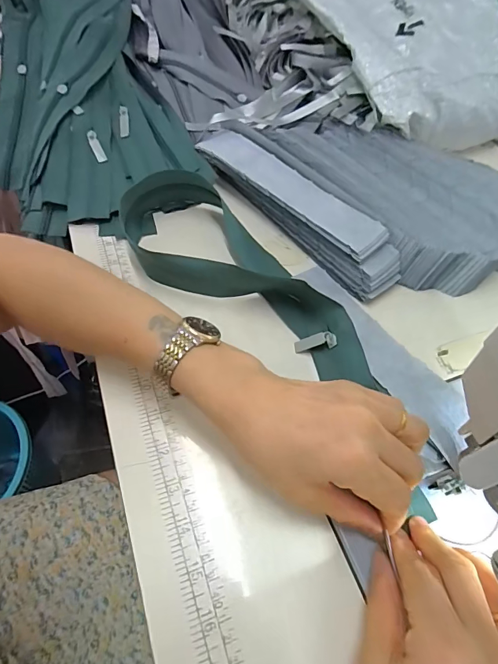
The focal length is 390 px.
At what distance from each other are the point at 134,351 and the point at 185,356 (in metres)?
0.038

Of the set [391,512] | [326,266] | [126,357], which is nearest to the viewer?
[391,512]

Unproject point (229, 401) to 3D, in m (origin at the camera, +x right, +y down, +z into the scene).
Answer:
(-0.012, 0.042, 0.233)

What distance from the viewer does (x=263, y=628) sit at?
0.221 meters

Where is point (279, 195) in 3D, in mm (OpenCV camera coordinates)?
(29, -128, 368)

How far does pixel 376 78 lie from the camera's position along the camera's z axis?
41.5 centimetres

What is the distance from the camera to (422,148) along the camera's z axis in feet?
1.373

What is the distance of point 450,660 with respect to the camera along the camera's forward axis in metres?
0.159

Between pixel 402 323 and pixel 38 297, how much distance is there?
0.306 meters

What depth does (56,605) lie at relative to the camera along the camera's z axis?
0.417 m

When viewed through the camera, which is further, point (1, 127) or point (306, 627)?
point (1, 127)

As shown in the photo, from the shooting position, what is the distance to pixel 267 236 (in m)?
0.395

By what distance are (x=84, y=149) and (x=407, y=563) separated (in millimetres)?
472

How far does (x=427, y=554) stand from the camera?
216mm

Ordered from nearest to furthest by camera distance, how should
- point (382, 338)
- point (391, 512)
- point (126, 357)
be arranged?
point (391, 512), point (126, 357), point (382, 338)

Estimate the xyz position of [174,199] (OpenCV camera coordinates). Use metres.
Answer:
(-0.076, -0.136, 0.400)

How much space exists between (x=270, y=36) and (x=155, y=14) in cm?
16.0

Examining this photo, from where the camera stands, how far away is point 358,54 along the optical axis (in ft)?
1.417

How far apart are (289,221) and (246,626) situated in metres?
0.320

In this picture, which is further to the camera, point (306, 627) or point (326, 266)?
point (326, 266)

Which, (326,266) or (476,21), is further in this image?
(476,21)

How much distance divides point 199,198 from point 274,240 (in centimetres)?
8.8

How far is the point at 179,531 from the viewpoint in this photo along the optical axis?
0.805 ft
